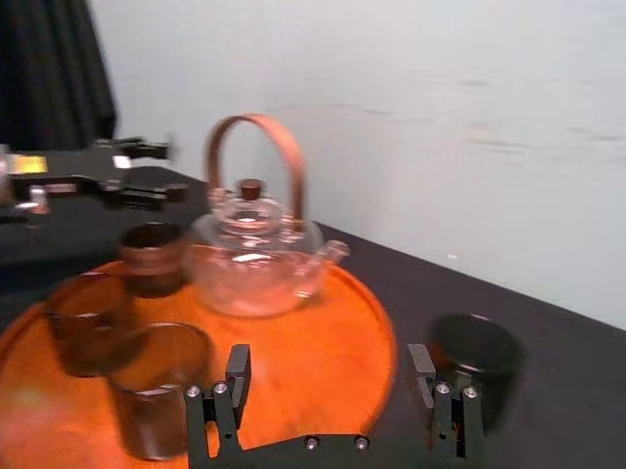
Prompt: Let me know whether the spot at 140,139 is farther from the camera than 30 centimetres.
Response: yes

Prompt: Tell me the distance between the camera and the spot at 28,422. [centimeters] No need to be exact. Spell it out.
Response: twenty-six centimetres

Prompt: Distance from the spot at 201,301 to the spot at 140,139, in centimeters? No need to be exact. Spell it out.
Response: twenty centimetres

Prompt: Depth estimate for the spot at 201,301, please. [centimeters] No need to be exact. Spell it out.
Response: thirty-eight centimetres

